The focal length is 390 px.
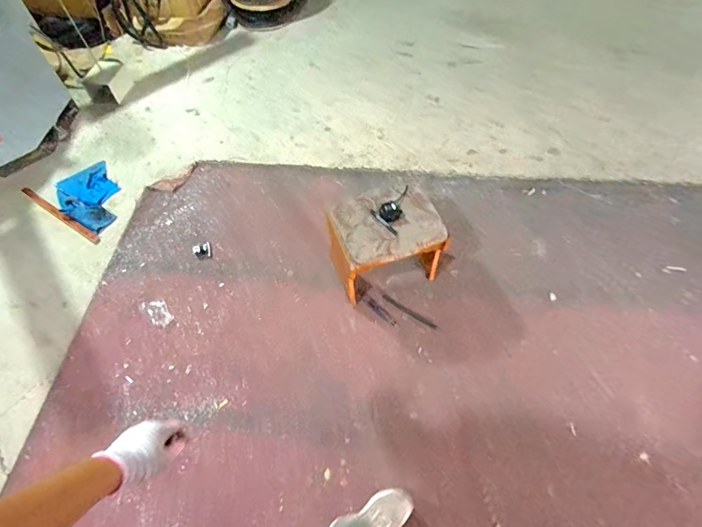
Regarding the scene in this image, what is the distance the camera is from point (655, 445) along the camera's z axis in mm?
1538

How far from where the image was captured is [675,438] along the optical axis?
156.2cm

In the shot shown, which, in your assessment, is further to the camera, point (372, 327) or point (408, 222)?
point (372, 327)

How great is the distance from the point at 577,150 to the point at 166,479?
2525 millimetres

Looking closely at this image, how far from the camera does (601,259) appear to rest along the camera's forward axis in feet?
6.238

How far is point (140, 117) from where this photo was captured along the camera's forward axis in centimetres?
234.8

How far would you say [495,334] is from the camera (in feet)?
5.608

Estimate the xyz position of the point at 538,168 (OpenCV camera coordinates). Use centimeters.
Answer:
(96.5, -49.5, 217.9)

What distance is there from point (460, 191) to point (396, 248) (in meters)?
0.794

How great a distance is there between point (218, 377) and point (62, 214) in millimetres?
1303

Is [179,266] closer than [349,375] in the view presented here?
No

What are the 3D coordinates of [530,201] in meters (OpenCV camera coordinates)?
(0.860, -0.300, 2.021)

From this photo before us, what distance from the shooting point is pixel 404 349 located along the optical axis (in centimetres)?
161.8

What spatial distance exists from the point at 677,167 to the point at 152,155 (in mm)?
2827

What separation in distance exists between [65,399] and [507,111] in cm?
271.6

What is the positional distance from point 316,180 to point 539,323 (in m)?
1.214

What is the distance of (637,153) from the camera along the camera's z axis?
2.276 meters

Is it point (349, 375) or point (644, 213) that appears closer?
point (349, 375)

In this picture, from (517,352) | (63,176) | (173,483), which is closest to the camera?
(173,483)

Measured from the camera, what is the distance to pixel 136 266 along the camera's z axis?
5.978ft

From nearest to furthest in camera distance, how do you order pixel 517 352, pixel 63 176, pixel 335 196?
pixel 517 352
pixel 335 196
pixel 63 176

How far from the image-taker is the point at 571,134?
2.380 meters

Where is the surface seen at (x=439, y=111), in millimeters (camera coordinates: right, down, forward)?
(510, -900, 2404)
